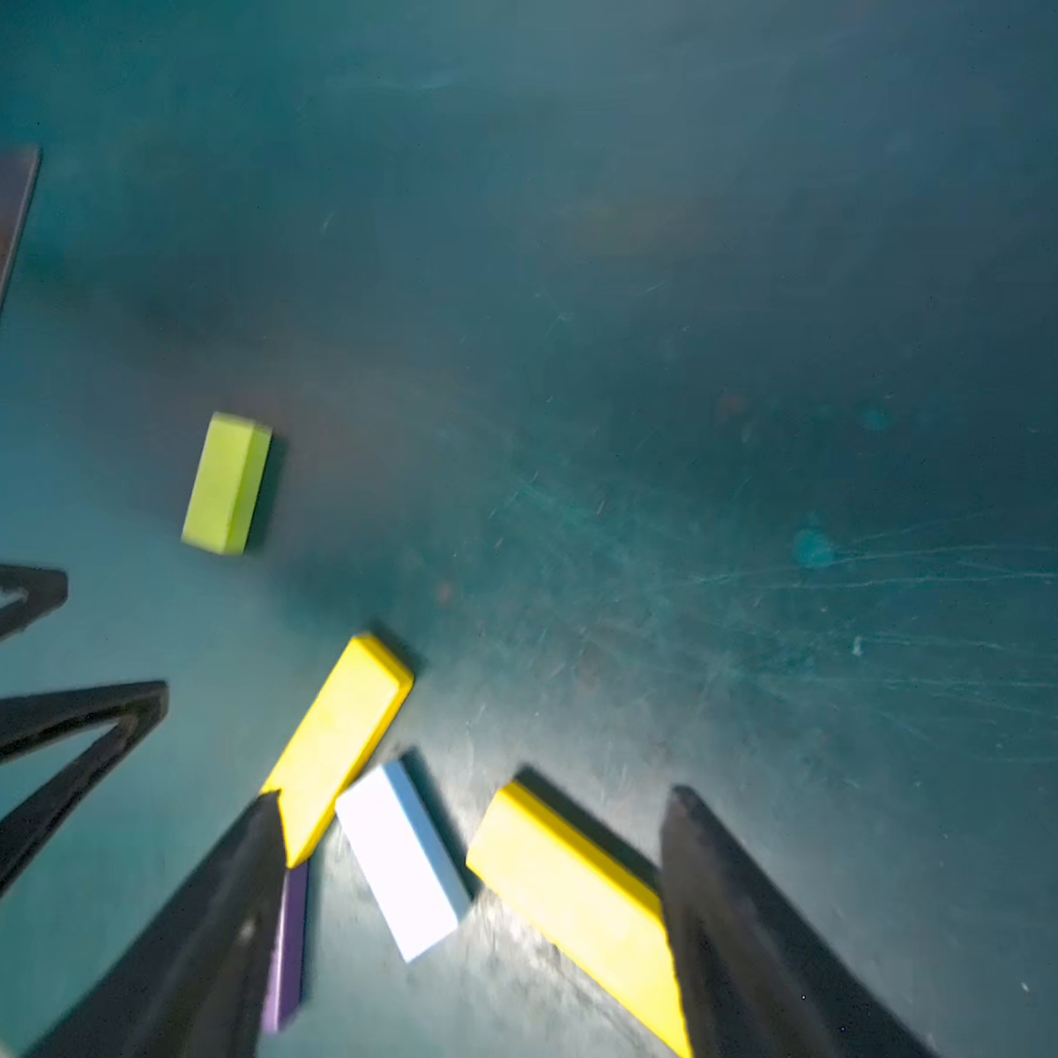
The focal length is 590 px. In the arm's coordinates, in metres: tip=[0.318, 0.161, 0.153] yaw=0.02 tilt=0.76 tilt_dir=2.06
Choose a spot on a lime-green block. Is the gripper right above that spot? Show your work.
Lime-green block: at (234, 450)
Going straight down, the gripper lands at: (611, 724)
Offset right in the picture ≈ -0.177 m
Offset up in the picture ≈ 0.115 m
Picture right, in the arm's axes = (cos(yaw), sin(yaw)) = (cos(0.02), sin(0.02)) = (1.000, 0.020)
Picture up, in the arm's axes = (-sin(yaw), cos(yaw)) = (-0.020, 1.000)
Move = offset right * picture right + offset up * picture up = -0.177 * (1.000, 0.020) + 0.115 * (-0.020, 1.000) = (-0.179, 0.111) m
Goal = tip + move = (0.318, 0.161) + (-0.179, 0.111) = (0.139, 0.272) m
Length of the move = sqrt((-0.179)^2 + 0.111^2) = 0.211 m
Lined up (within 0.02 m)? 0.211 >= 0.02, so no
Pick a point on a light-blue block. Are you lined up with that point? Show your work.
Light-blue block: at (404, 861)
Going straight down, the gripper lands at: (611, 724)
Offset right in the picture ≈ -0.084 m
Offset up in the picture ≈ -0.053 m
Picture right, in the arm's axes = (cos(yaw), sin(yaw)) = (cos(0.02), sin(0.02)) = (1.000, 0.020)
Picture up, in the arm's axes = (-sin(yaw), cos(yaw)) = (-0.020, 1.000)
Move = offset right * picture right + offset up * picture up = -0.084 * (1.000, 0.020) + (-0.053) * (-0.020, 1.000) = (-0.083, -0.055) m
Goal = tip + move = (0.318, 0.161) + (-0.083, -0.055) = (0.235, 0.106) m
Length of the move = sqrt((-0.083)^2 + (-0.055)^2) = 0.100 m
Lined up (within 0.02 m)? 0.100 >= 0.02, so no
